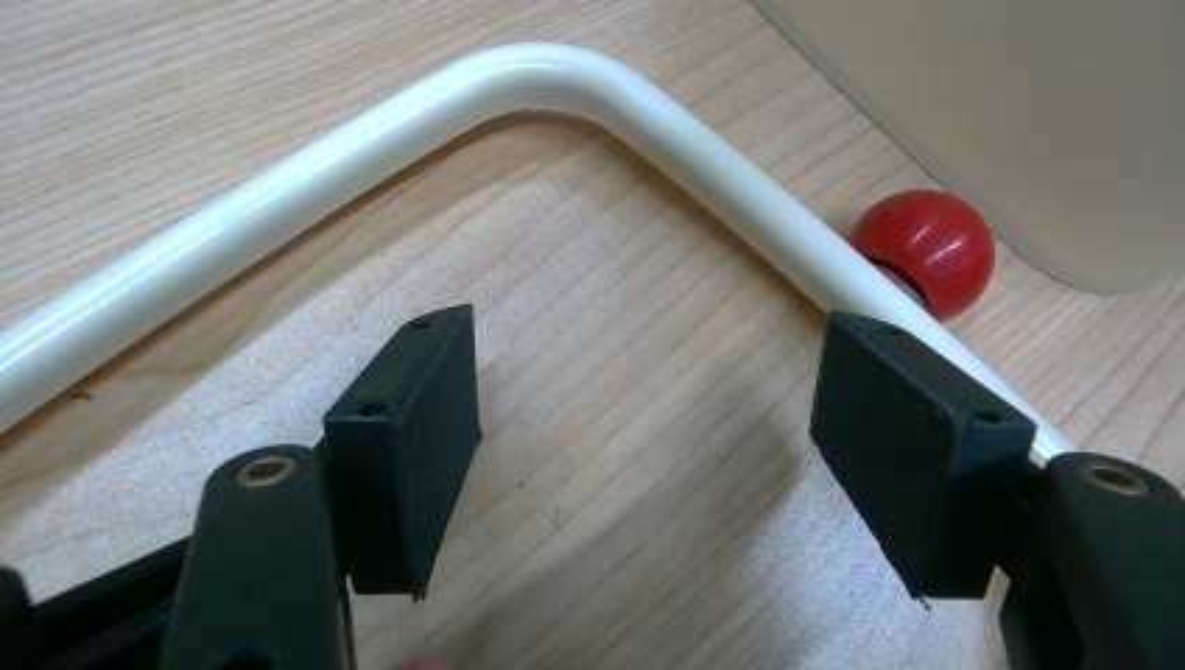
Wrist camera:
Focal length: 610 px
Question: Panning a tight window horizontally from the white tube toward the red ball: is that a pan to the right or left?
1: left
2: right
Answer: 2

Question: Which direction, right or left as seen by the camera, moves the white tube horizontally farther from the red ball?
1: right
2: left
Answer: 2

